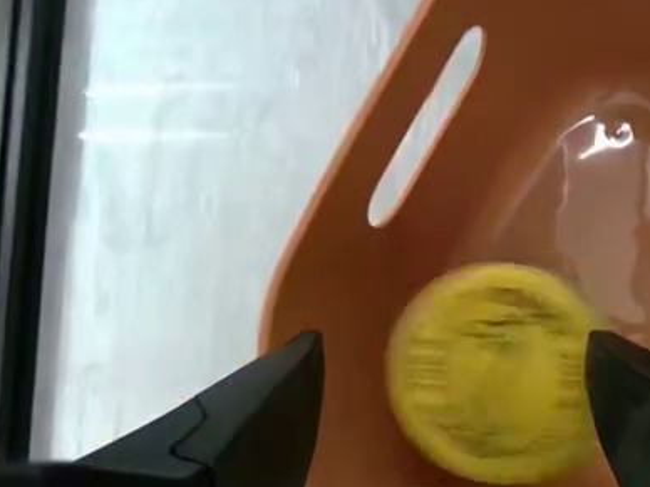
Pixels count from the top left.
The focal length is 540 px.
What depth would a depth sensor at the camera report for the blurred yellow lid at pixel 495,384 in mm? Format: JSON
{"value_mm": 120}
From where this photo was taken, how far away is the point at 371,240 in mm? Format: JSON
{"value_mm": 151}
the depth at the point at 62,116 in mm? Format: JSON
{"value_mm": 316}
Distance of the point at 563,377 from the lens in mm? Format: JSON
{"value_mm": 114}
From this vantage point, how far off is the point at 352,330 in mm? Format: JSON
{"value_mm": 152}
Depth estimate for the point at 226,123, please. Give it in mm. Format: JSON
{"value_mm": 279}
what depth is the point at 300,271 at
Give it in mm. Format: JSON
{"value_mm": 130}
